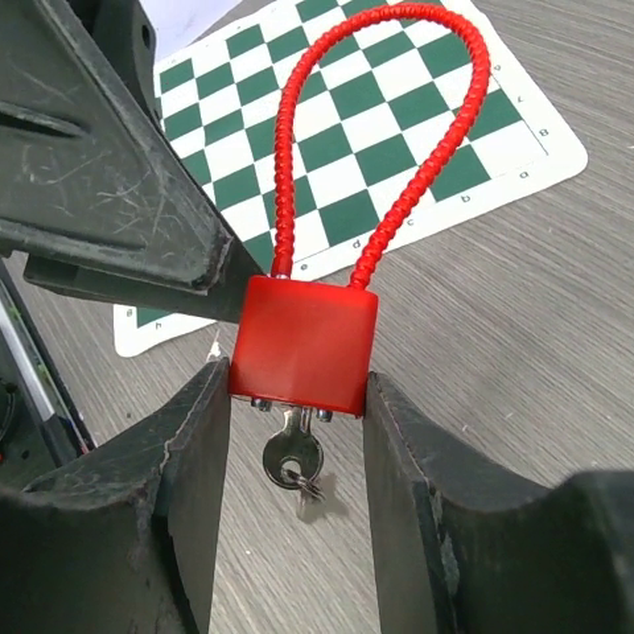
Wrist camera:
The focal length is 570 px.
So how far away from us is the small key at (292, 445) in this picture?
The camera is 14.5 cm from the small key at (292, 445).
